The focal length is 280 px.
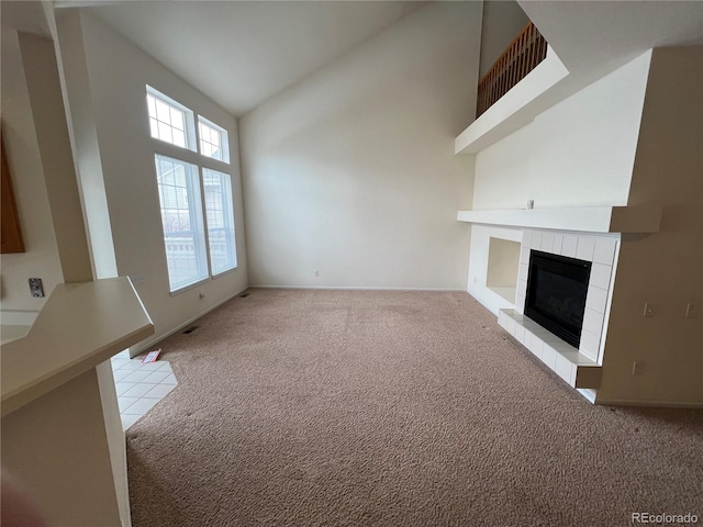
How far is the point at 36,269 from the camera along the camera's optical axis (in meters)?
1.64

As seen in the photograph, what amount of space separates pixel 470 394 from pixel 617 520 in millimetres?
945

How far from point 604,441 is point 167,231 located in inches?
172

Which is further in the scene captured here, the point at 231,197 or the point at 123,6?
the point at 231,197

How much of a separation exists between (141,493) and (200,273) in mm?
2956

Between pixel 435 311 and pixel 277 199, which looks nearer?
pixel 435 311

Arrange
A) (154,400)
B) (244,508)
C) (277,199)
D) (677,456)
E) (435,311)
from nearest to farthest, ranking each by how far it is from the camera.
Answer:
(244,508) < (677,456) < (154,400) < (435,311) < (277,199)

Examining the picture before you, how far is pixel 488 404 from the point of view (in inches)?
80.8

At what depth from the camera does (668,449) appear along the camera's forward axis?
1663 millimetres

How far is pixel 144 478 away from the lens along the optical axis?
4.88 ft

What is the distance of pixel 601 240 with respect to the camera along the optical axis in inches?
79.2

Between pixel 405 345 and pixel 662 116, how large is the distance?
2574mm

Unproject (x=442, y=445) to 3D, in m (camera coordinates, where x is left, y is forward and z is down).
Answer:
(-0.56, 1.70, 1.11)

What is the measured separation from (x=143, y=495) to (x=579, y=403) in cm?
283

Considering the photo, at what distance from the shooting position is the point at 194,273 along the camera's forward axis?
3.88m

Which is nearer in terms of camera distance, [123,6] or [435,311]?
[123,6]

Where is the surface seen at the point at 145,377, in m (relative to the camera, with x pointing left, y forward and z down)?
(1.80, 2.42, 0.99)

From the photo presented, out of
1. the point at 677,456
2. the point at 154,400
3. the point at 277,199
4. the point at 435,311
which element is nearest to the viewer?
the point at 677,456

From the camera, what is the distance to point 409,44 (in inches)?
173

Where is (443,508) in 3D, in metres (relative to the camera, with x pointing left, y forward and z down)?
(-0.44, 1.34, 1.19)

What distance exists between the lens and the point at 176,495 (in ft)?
4.59

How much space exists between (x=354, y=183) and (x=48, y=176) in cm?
400

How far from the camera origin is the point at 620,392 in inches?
80.1
